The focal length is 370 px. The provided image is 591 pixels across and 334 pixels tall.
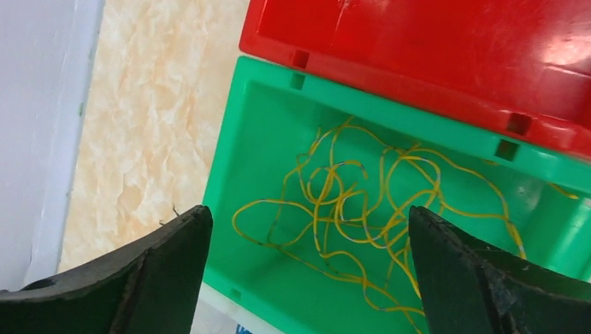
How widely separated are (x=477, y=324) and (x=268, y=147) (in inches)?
5.64

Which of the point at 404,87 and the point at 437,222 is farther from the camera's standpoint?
the point at 404,87

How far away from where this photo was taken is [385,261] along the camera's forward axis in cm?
22.3

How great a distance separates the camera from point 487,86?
19.4 centimetres

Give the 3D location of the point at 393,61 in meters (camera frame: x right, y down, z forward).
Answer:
(0.058, -0.062, 0.216)

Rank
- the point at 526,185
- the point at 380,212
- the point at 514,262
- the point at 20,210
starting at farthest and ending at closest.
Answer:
1. the point at 20,210
2. the point at 380,212
3. the point at 526,185
4. the point at 514,262

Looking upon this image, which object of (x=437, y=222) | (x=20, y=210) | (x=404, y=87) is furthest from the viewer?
(x=20, y=210)

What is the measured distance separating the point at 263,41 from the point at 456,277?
0.412ft

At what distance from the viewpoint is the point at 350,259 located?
0.231m

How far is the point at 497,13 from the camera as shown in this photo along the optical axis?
0.190 m

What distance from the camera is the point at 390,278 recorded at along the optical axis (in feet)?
0.721

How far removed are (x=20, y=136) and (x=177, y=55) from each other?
184 millimetres

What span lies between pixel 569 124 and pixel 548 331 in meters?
0.089

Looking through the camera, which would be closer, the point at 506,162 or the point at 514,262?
the point at 514,262

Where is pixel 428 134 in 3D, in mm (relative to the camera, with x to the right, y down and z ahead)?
(52, -13, 141)

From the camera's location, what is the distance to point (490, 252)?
3.68 inches

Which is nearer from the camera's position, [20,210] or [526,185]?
[526,185]

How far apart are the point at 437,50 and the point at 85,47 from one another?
31.7cm

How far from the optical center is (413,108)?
0.142 meters

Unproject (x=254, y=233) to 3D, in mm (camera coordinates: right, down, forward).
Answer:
(-24, 40, 221)

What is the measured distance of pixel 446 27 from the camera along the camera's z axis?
0.202 meters

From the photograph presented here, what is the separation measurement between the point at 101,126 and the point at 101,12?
103 mm

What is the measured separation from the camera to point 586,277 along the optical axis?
156 mm
